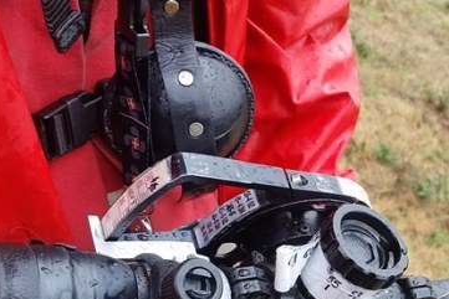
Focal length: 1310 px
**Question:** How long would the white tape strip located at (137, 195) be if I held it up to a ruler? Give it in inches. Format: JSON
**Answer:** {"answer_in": 2.3}

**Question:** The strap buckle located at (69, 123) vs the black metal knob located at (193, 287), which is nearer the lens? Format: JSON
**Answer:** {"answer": "black metal knob"}

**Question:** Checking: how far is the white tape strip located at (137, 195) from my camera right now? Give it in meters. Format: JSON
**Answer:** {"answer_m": 0.775}

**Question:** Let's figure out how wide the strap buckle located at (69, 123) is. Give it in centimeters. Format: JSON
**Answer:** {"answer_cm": 3.6}

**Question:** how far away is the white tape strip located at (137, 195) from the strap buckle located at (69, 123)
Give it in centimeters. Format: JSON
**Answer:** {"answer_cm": 16.7}

